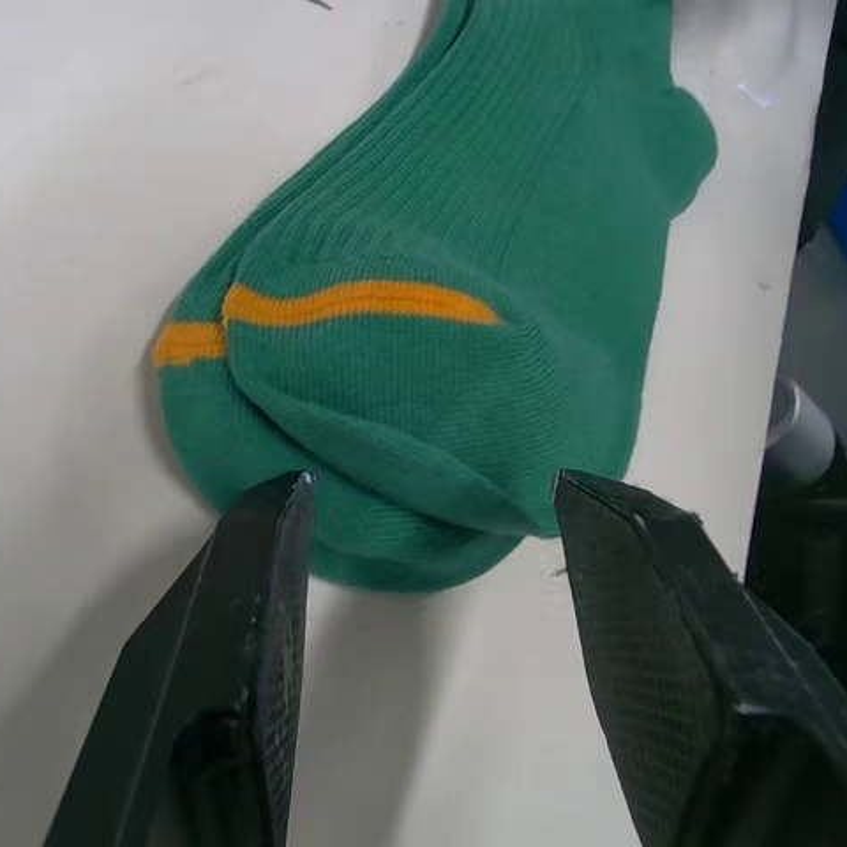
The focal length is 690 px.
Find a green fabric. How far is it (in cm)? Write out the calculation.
Position in the image: (521, 172)
Endpoints: (327, 148), (634, 431)
Apparent size = √((634 - 327)² + (431 - 148)²) = 418 px
Physical size ≈ 8.9 cm
Depth = focal length · physical size / apparent size = 690 · 8.9 / 418 = 14.7 cm
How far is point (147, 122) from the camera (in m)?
0.139
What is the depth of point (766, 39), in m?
0.290
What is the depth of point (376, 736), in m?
0.116
